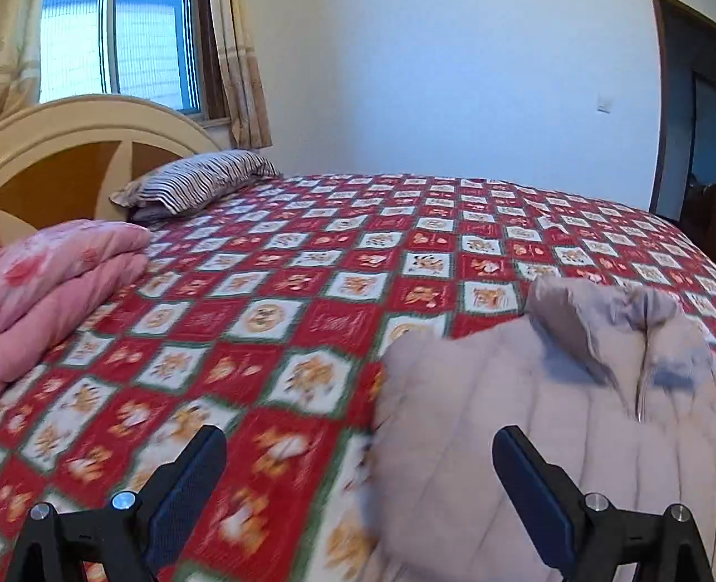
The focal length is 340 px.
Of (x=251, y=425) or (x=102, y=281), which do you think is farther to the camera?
(x=102, y=281)

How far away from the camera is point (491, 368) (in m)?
0.303

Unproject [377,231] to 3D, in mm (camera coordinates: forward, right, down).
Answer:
(700, 39, -123)

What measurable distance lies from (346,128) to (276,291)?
169.2cm

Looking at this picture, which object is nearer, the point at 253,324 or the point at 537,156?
the point at 253,324

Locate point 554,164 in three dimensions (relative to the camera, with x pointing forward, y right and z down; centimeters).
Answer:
(170.6, 115.7, -78.7)

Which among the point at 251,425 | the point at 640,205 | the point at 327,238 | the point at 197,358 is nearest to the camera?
the point at 251,425

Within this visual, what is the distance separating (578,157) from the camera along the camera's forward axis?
64.57 inches

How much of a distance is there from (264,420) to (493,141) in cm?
196.1

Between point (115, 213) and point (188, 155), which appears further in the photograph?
point (188, 155)

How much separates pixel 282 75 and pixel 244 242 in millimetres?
1627

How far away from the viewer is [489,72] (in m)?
1.553

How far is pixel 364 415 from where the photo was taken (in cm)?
30.1

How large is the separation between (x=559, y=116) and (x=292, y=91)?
1.577 metres

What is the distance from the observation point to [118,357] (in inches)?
15.32

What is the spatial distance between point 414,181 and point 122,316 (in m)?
0.972

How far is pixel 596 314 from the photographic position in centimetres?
35.8

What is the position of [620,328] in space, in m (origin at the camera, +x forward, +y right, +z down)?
(0.344, 0.337, 0.037)

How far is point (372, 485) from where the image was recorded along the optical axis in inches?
9.30

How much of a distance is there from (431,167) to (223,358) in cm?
181.6

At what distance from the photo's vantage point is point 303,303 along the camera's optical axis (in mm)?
459

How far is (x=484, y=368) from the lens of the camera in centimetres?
30.2

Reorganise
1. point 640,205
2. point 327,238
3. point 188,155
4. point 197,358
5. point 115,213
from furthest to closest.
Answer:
point 640,205, point 188,155, point 115,213, point 327,238, point 197,358
